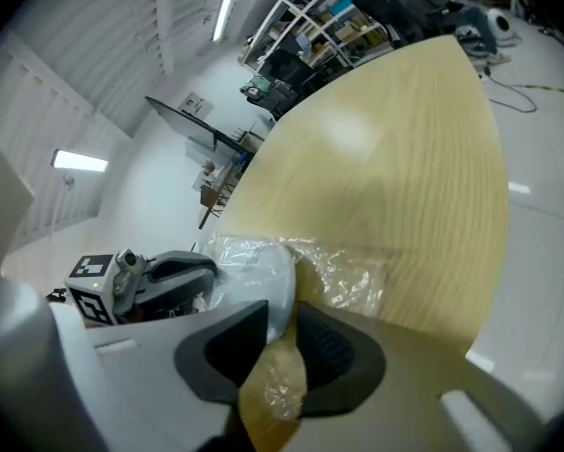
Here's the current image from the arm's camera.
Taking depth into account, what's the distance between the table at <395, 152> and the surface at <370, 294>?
11 cm
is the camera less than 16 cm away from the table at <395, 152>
yes
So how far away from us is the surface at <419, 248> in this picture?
6 cm
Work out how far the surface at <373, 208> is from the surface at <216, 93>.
384 cm
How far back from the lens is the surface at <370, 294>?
8 cm
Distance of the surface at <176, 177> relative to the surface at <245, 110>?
201 cm
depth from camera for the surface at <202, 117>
240 cm
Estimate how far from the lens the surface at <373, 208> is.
10 cm
